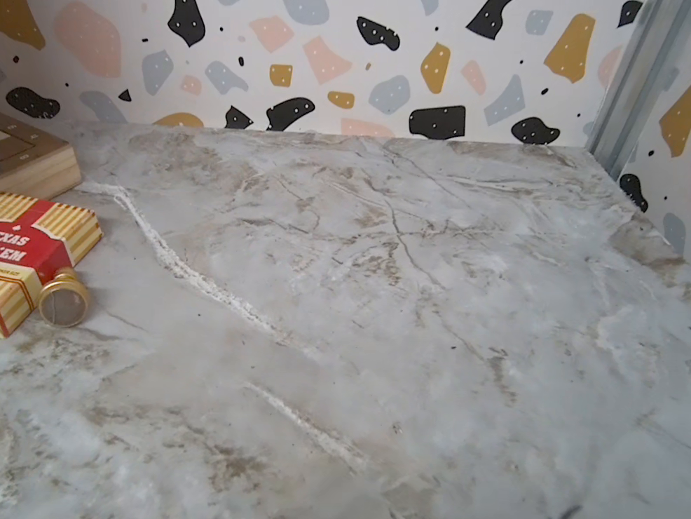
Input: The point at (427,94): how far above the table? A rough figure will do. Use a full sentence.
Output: Relative to the table, the height of the point at (427,94) is 0.03 metres.
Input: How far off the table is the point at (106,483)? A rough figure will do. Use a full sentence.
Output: Measured up from the table, the point at (106,483) is at 0.00 metres.
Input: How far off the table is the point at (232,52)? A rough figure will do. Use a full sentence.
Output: Measured up from the table, the point at (232,52) is at 0.05 metres.
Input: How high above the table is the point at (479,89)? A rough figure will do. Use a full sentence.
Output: Relative to the table, the height of the point at (479,89) is 0.04 metres.
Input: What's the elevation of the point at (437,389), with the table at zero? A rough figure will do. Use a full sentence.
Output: Relative to the table, the height of the point at (437,389) is 0.00 metres.
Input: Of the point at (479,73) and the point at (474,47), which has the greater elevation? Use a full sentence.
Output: Of the point at (479,73) and the point at (474,47), the point at (474,47) is higher.
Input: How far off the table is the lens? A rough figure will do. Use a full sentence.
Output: The camera is 0.19 metres above the table.
